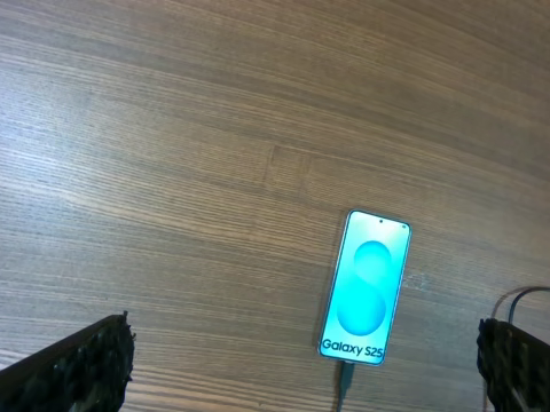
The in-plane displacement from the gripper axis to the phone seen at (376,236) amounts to 0.065 metres right and 0.120 metres down.
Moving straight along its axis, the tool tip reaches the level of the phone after 0.254 metres.
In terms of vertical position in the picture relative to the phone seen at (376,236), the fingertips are further down.
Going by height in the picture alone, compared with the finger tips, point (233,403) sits lower.
